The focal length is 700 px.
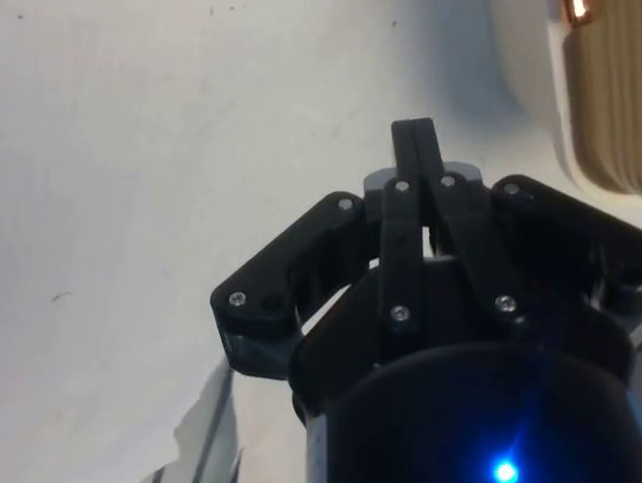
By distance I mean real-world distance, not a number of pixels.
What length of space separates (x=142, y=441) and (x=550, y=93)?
0.48 m

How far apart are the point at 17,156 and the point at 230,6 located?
0.18 meters

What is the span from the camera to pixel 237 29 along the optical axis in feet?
1.57

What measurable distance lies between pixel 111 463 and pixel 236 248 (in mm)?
263

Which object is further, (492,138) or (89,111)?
(492,138)

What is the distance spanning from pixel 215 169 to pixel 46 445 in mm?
314

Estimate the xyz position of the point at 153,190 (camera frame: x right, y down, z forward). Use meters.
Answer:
(-0.125, -0.038, 0.528)

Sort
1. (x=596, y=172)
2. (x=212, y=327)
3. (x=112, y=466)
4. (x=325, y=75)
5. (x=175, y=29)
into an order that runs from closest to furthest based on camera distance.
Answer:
1. (x=596, y=172)
2. (x=175, y=29)
3. (x=325, y=75)
4. (x=212, y=327)
5. (x=112, y=466)

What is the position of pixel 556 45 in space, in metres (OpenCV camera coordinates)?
(0.127, -0.105, 0.383)

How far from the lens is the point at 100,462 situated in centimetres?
66.7

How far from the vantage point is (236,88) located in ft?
1.64

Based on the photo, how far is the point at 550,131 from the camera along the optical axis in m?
0.45

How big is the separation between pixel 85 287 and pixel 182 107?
0.17 meters

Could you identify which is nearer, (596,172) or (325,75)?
(596,172)

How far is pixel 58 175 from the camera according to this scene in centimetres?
50.6

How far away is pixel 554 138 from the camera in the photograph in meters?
0.44

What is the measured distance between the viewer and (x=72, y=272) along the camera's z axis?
0.55m

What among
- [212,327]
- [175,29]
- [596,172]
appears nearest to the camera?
[596,172]

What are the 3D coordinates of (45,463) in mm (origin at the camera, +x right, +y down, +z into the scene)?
(-254, 205, 653)

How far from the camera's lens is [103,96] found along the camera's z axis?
19.00 inches

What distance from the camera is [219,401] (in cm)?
65.9

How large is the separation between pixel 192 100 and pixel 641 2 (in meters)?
0.29
